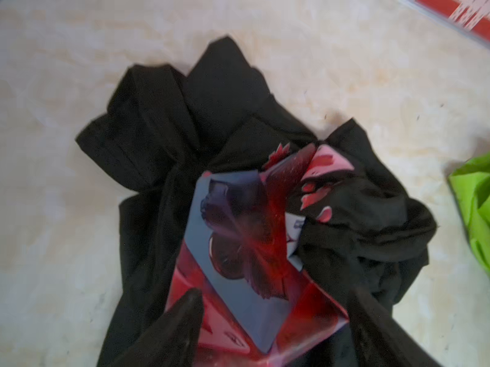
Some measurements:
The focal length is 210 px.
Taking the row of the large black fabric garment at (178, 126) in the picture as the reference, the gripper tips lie below it.
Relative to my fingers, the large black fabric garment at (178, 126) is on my left.
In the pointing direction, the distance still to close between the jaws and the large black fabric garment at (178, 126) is 0.104 m.
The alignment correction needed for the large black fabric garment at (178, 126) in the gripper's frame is 0.075 m left and 0.051 m up.
